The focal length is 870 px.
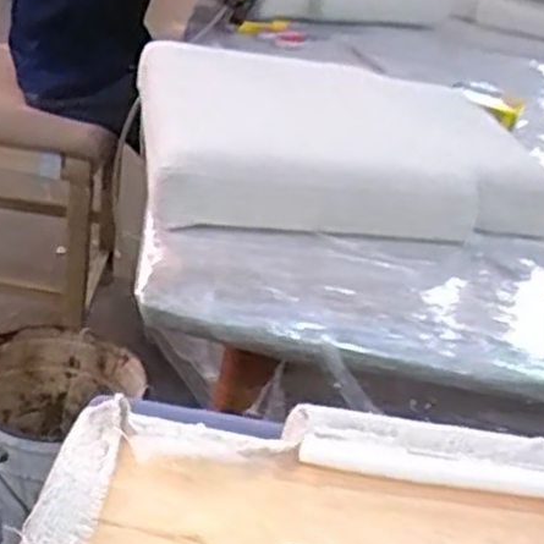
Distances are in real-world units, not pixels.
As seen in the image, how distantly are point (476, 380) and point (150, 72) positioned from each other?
679mm

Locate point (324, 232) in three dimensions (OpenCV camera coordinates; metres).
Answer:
(0.055, -0.041, 0.949)

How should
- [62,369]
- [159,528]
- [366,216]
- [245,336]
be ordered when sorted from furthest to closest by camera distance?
[62,369]
[366,216]
[245,336]
[159,528]

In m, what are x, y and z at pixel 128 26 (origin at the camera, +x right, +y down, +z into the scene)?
(-0.264, -0.449, 1.611)

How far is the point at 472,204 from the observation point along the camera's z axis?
1.045 metres

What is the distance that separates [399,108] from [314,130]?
127 mm

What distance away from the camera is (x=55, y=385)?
1509mm

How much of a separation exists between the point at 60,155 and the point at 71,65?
0.178m

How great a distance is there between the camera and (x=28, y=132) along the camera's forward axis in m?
1.761

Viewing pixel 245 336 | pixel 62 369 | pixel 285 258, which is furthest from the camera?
pixel 62 369

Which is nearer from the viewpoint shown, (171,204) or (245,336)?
(245,336)

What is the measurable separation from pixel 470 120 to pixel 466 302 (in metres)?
0.367

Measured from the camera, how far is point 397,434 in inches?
20.42

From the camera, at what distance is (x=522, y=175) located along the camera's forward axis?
1081 millimetres

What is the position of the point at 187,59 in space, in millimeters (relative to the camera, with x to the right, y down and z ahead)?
(-122, -303, 1260)

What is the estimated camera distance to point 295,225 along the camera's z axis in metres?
0.970

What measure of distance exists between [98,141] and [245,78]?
524mm

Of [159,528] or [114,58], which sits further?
[114,58]

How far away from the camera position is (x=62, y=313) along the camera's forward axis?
1911 millimetres

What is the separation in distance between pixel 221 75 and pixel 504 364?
654mm

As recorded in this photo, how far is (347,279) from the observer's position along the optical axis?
887 mm

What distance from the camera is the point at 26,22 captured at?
1.739 metres

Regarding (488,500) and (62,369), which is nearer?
(488,500)
